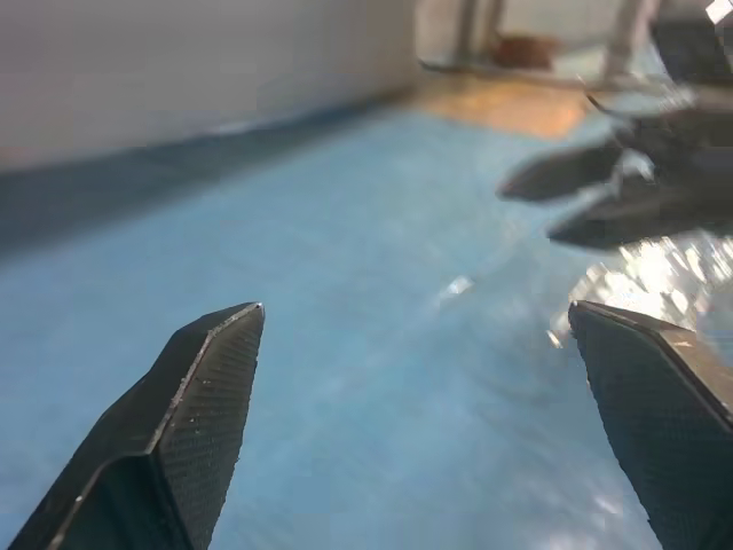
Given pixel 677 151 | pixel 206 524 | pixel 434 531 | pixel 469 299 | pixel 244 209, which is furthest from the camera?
pixel 244 209

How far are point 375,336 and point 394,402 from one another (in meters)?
0.048

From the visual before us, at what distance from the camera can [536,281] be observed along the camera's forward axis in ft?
0.969

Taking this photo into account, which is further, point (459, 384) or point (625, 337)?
point (459, 384)

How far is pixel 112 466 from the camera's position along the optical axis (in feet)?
0.186

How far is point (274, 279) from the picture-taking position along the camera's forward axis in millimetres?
297

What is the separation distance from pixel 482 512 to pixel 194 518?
0.128m

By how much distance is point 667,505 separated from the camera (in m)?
0.071

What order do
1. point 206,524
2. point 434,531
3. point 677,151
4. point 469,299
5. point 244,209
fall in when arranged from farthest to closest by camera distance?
point 244,209
point 469,299
point 677,151
point 434,531
point 206,524

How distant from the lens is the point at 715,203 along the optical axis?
18.8 cm

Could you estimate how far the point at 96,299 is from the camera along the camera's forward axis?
0.278 m

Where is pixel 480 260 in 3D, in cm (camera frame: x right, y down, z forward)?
(7.9, -1.1, 31.8)

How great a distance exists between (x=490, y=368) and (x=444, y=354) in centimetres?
2.4

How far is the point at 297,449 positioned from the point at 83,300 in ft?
0.598

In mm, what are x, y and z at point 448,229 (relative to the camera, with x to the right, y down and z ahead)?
(64, -38, 360)

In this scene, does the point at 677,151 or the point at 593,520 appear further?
the point at 677,151

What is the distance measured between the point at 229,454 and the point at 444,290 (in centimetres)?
21.7

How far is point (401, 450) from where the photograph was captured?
186 mm

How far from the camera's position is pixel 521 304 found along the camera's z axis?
0.274 m

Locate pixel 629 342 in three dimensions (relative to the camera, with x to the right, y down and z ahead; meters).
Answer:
(0.047, 0.012, 0.081)

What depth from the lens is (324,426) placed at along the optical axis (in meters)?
0.196

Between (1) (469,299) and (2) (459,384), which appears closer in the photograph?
(2) (459,384)

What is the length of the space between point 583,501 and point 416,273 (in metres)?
0.167
